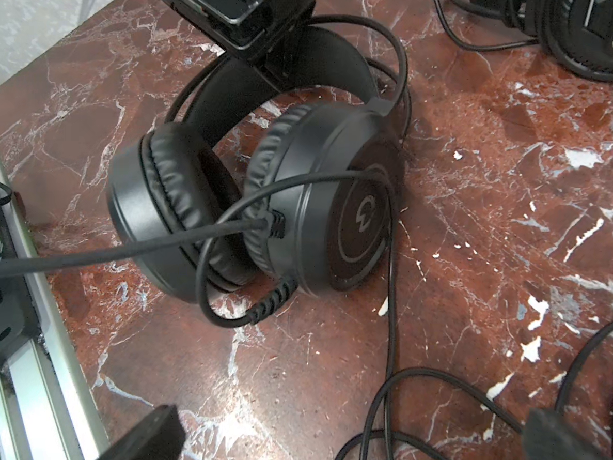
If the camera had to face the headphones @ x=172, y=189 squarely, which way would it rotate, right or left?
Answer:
left
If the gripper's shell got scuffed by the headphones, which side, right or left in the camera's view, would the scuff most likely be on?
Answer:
left
